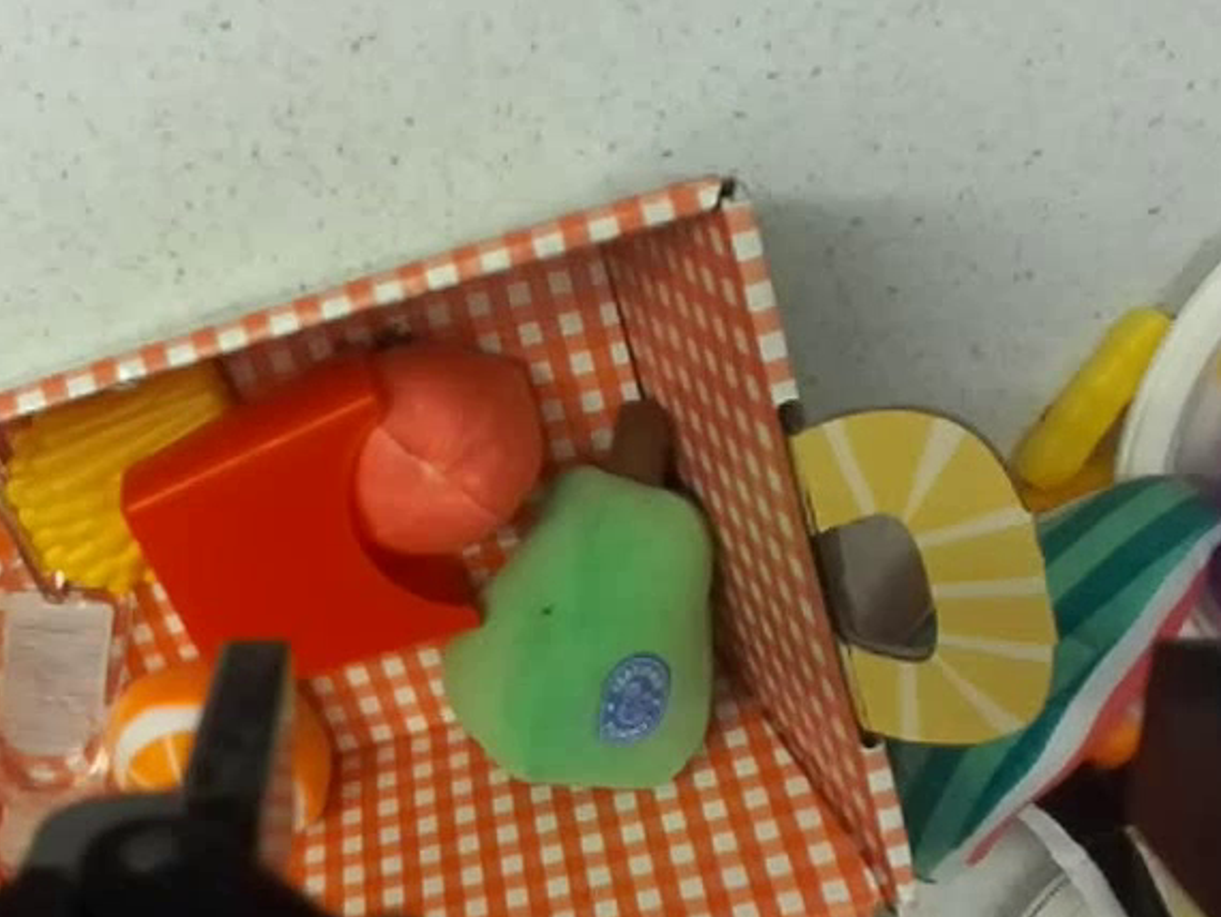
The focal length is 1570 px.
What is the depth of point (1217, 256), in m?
0.397
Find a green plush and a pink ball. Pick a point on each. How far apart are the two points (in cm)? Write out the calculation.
Green plush: pixel (588, 635), depth ≈ 38.2 cm
Pink ball: pixel (448, 446), depth ≈ 36.5 cm
Gap across the image ≈ 5.7 cm
Depth gap = 38.2 − 36.5 = 1.7 cm
Total distance = √(gap across the image² + depth gap²) = √(5.7² + 1.7²) = 5.9 cm
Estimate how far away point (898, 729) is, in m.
0.338
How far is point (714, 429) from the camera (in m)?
0.357
